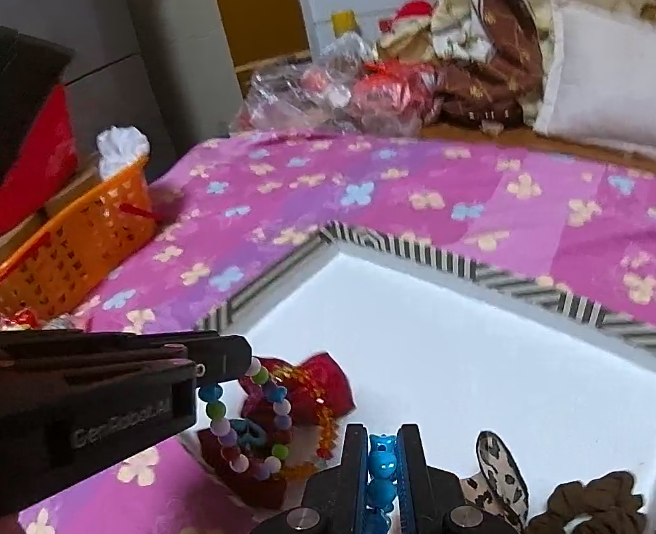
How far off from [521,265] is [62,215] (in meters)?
0.51

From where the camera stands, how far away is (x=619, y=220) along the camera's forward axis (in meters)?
0.33

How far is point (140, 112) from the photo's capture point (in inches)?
48.16

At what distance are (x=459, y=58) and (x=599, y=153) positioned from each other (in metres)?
0.34

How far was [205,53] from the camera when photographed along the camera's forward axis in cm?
134.4

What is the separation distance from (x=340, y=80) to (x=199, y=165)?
0.38m

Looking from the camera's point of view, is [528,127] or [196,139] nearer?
[528,127]

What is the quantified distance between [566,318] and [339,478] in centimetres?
22.7

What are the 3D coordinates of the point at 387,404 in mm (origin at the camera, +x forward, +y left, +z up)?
(248, -37, -87)

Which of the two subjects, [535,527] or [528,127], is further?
[528,127]

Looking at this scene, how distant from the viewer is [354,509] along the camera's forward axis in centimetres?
7.6

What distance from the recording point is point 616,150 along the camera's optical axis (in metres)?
0.59

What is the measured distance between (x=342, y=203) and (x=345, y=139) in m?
0.27

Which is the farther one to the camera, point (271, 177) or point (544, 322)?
point (271, 177)

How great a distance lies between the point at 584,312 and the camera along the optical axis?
235mm

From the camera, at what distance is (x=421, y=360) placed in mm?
270

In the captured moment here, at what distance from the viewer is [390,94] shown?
0.78m

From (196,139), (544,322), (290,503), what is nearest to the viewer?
(290,503)

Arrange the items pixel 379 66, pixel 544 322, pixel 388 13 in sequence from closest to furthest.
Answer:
pixel 544 322
pixel 379 66
pixel 388 13

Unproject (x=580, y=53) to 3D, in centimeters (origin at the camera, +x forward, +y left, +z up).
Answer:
(64.1, -49.0, 46.5)

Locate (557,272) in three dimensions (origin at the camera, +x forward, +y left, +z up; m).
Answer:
(0.311, -0.194, 0.001)

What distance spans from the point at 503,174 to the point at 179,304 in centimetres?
41.0

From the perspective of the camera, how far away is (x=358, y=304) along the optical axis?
1.091 feet
